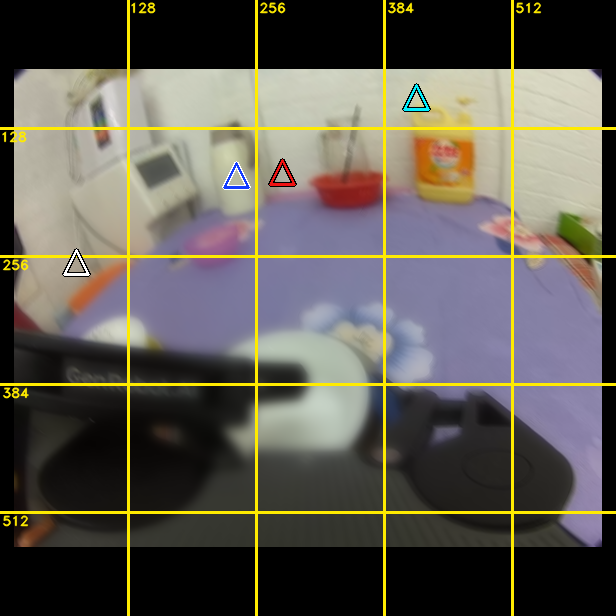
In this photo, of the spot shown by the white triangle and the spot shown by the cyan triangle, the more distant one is the spot shown by the white triangle.
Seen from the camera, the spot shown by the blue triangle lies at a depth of 634 millimeters.
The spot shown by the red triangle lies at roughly 726 millimeters from the camera.
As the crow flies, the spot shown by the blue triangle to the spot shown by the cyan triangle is 513 millimeters.
